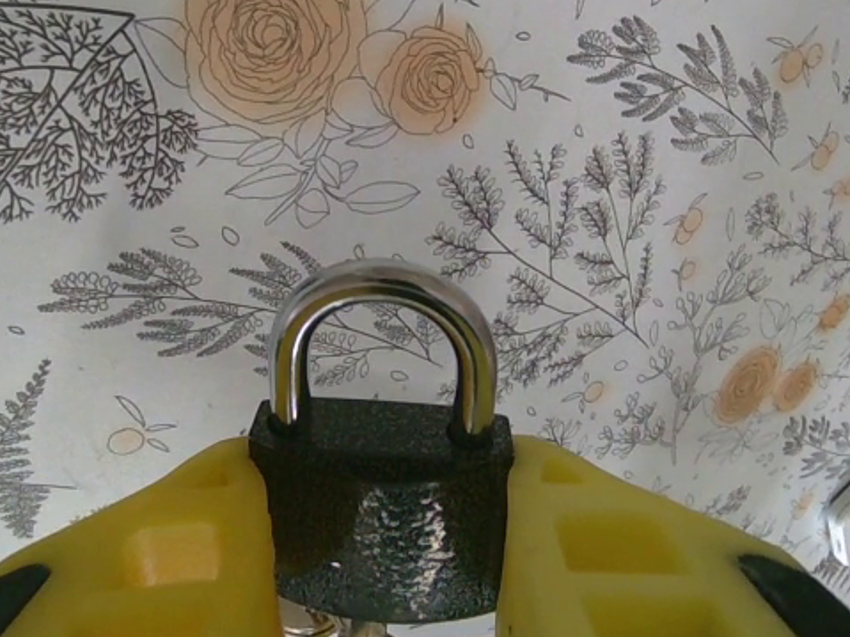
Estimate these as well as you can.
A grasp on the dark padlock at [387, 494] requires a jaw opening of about 3 centimetres.
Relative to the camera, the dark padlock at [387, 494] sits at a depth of 8 centimetres.
